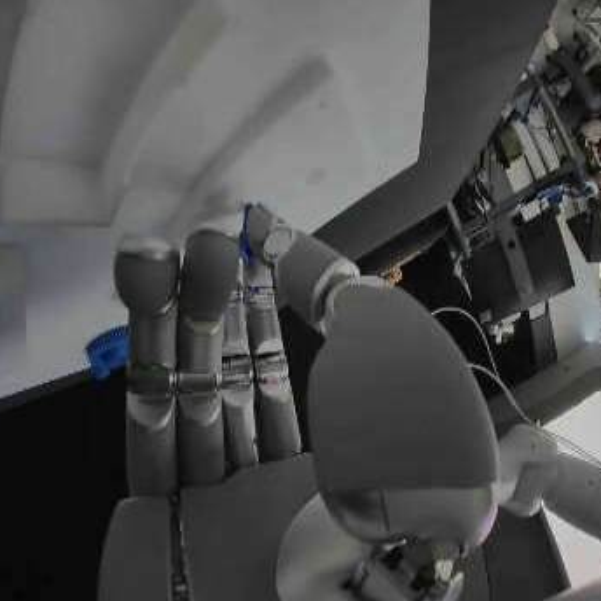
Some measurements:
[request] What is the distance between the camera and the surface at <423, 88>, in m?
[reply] 0.106 m
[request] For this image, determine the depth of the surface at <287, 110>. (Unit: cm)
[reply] 8.8 cm
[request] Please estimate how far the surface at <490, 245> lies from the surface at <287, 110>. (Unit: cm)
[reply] 118.0 cm
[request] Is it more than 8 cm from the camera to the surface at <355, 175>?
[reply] yes
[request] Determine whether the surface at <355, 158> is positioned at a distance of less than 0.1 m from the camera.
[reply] no
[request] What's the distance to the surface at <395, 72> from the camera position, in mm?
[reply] 90 mm
